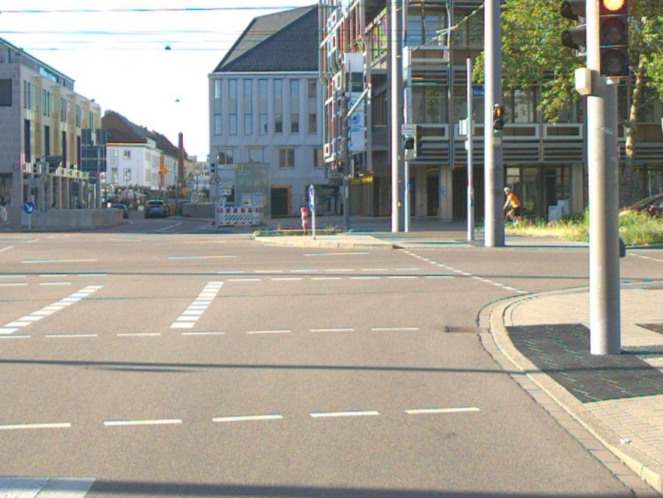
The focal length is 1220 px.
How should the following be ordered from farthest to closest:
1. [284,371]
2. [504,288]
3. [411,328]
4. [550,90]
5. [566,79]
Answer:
[566,79]
[550,90]
[504,288]
[411,328]
[284,371]

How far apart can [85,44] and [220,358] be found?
26952 millimetres

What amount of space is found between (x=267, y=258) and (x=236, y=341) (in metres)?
13.5

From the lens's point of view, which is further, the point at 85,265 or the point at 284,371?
the point at 85,265

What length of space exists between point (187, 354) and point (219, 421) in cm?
332

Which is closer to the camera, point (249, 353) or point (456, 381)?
point (456, 381)

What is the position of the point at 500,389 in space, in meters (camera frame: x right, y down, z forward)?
(1.31, 1.03, 9.43)

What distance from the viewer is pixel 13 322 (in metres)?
13.9

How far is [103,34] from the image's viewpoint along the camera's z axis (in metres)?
33.3

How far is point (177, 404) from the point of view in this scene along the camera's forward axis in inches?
347

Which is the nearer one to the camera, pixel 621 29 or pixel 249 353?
pixel 249 353

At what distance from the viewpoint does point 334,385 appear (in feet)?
31.3

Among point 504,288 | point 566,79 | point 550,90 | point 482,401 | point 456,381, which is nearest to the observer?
point 482,401

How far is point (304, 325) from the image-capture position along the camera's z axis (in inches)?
539

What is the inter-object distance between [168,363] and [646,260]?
54.6ft

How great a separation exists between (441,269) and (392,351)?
11.5 m

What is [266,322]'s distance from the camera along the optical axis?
13.9 metres

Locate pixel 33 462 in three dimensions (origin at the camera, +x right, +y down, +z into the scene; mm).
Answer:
(-1654, 1130, 6837)

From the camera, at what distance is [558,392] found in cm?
927

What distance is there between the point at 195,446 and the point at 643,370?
441 centimetres

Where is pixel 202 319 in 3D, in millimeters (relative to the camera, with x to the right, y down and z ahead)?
(-1537, 787, 14479)

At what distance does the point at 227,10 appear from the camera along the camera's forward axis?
3690 cm

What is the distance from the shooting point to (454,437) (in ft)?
25.4
